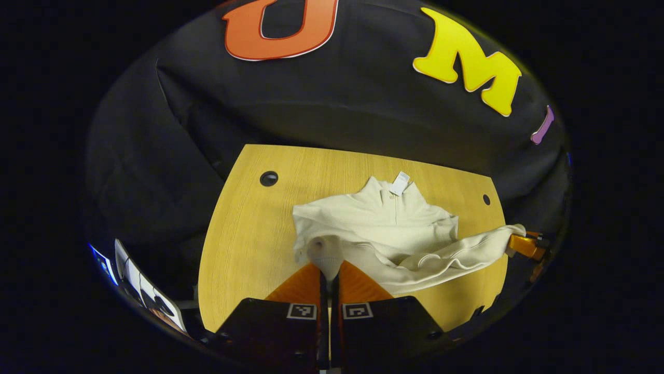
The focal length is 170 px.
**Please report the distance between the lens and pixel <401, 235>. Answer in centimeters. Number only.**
33.7

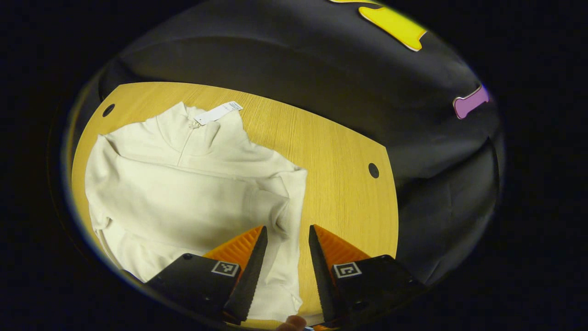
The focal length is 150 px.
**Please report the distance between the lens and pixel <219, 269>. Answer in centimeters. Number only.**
6.2

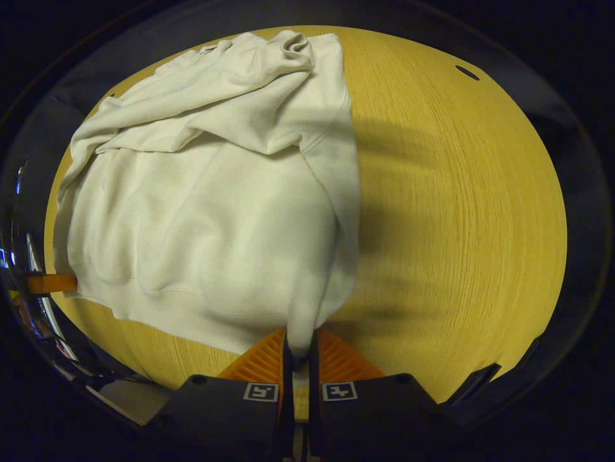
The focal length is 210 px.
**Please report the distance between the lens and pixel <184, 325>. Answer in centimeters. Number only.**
12.9

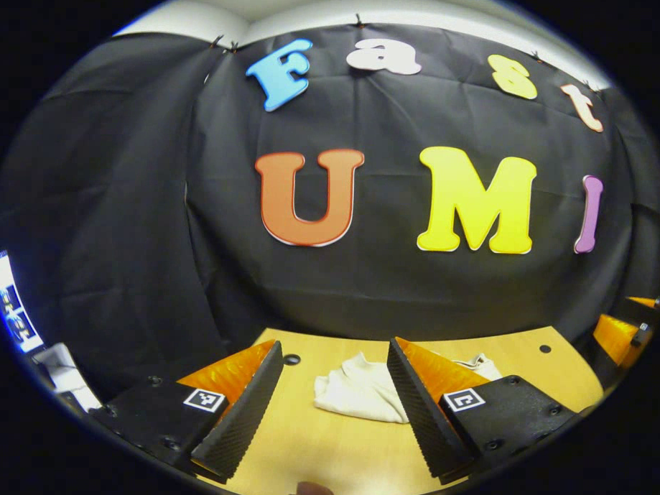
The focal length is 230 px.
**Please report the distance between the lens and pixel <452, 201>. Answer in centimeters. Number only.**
48.8

